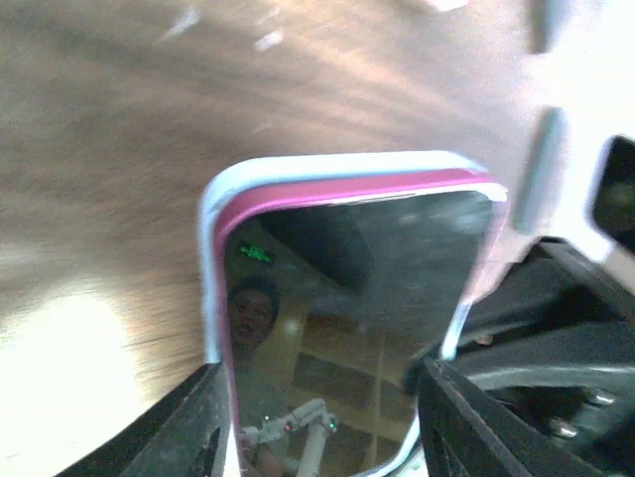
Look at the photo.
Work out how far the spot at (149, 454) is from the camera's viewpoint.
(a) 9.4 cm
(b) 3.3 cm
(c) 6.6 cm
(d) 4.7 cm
c

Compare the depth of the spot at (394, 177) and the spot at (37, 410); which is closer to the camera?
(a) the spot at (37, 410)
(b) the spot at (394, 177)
b

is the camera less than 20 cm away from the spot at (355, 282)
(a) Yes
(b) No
a

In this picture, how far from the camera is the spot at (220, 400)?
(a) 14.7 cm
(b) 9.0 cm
b

